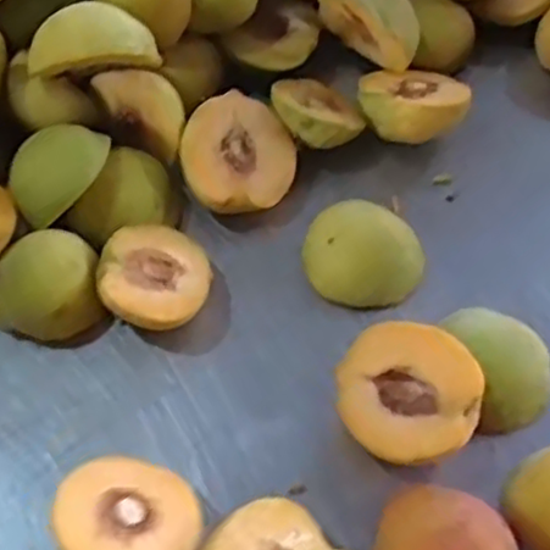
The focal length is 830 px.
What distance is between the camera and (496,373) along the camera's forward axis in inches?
15.50

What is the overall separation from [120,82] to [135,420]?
0.574 feet

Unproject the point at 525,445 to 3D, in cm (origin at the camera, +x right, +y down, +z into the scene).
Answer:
(11.4, 7.8, 39.7)

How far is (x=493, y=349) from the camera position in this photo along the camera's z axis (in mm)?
396

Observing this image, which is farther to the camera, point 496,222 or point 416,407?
point 496,222

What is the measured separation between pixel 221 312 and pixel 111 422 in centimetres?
7.7

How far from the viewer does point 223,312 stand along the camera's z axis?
424 millimetres

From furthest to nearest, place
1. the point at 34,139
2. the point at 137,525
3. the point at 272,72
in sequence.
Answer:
the point at 272,72 → the point at 34,139 → the point at 137,525

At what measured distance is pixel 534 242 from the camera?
456mm

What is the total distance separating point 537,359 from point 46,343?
0.770 feet

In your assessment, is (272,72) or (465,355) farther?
(272,72)

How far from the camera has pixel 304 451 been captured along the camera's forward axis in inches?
15.30

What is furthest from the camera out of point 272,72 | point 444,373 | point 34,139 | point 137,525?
point 272,72

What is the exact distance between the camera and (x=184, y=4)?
43.9 cm

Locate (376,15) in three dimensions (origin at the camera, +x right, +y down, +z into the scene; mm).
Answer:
(53, -137, 437)

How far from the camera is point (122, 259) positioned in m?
0.403

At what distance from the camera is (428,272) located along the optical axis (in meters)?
0.435

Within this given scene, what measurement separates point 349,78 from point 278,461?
0.245 meters

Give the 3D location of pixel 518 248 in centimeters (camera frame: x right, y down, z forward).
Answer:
(12.9, -1.5, 45.4)

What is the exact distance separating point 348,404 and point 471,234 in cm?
12.8

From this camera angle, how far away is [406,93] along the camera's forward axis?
453mm

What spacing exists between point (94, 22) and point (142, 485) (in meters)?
0.221
